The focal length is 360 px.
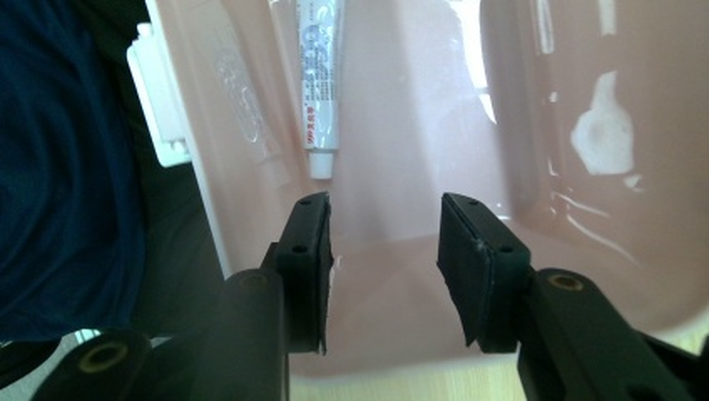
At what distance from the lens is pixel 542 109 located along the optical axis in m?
0.225

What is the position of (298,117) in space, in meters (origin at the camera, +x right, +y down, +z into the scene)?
(-0.036, -0.054, 0.237)

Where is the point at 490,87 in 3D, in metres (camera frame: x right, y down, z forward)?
(0.086, -0.071, 0.227)

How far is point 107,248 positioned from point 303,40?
0.807 ft

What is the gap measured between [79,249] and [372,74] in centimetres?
27.9

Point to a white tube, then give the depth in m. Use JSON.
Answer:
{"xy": [323, 82], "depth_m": 0.218}

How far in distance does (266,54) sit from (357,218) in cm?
12.1

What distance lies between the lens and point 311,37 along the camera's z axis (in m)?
0.214

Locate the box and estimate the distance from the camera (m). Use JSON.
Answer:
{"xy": [534, 101], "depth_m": 0.225}

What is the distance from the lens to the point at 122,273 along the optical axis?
31.5 cm

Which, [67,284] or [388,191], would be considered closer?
[388,191]

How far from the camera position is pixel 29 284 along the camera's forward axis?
30.5 cm

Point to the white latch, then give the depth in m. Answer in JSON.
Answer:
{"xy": [159, 92], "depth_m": 0.116}

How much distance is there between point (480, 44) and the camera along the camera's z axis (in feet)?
0.732

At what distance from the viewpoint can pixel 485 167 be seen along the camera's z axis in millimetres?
237

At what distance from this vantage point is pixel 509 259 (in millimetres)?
73

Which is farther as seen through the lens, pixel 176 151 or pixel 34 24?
pixel 34 24

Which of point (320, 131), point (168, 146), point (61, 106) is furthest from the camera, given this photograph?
point (61, 106)

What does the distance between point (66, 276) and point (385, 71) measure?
0.314 m

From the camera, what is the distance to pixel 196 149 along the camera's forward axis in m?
0.116
